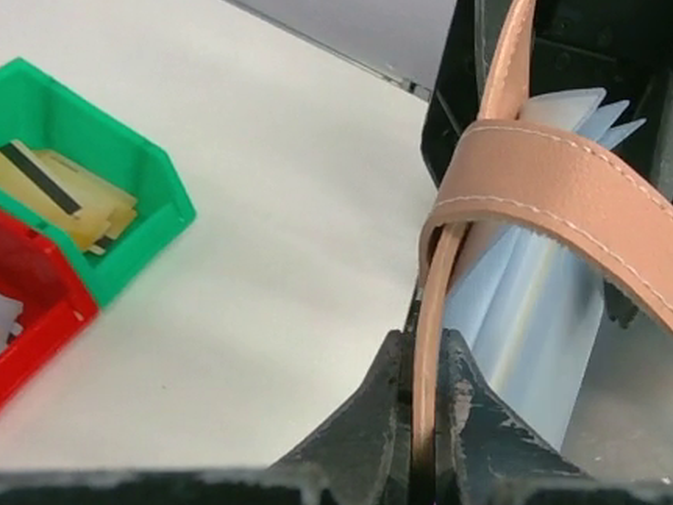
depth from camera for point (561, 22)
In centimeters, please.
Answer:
roughly 21.5 centimeters
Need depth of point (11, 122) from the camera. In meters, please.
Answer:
roughly 0.595 meters
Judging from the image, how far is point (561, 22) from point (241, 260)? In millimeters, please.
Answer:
roughly 453 millimeters
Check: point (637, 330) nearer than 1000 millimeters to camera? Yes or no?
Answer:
yes
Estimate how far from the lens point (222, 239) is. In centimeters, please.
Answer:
roughly 63.9 centimeters
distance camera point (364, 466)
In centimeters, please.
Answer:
roughly 7.6 centimeters
